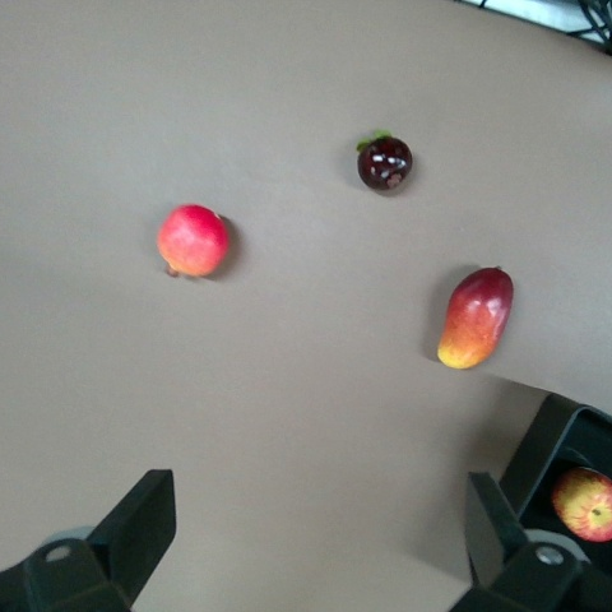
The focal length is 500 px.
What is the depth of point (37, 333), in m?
0.624
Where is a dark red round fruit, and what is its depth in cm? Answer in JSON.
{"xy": [385, 160], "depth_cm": 53.4}
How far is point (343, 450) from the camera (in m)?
0.612
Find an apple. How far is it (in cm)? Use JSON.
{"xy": [589, 502], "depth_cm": 52.9}
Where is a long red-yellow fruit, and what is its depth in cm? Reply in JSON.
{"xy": [478, 311], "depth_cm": 53.6}
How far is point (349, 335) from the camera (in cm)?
60.2
